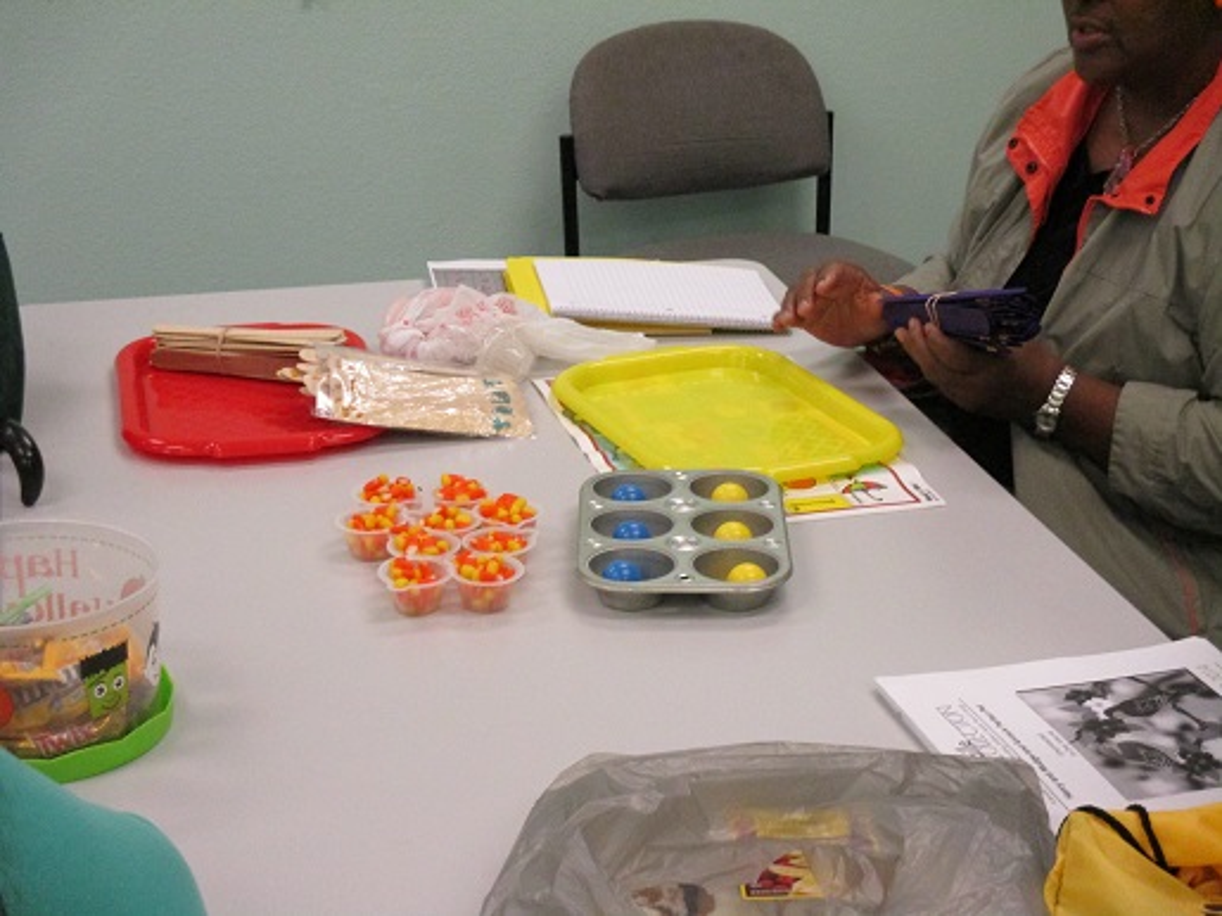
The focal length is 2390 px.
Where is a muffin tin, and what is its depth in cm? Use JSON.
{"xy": [682, 537], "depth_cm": 207.9}
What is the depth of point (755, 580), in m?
2.025
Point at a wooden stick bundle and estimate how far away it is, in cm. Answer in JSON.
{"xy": [238, 347], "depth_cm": 241.0}
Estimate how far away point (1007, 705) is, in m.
1.914
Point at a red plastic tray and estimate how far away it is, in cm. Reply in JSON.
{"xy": [221, 411], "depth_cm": 235.4}
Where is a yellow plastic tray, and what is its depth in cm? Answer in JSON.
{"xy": [727, 414], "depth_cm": 239.4}
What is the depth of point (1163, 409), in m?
2.319
